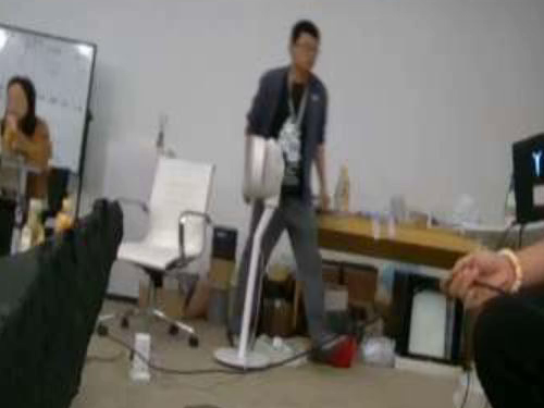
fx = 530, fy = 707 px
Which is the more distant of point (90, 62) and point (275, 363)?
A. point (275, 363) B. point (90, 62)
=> B.
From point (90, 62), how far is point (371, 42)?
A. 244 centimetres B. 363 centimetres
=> A.
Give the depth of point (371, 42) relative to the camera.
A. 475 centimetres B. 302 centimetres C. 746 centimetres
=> A.
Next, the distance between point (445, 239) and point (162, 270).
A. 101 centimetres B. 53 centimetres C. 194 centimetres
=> C.
